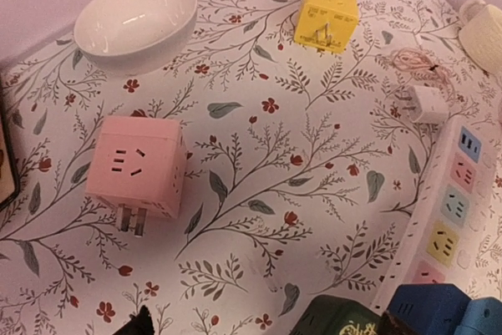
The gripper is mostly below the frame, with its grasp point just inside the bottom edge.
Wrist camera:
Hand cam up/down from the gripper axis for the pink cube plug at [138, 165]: up
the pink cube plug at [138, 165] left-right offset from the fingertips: left 0.08 meters
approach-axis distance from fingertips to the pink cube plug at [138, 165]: 0.10 meters
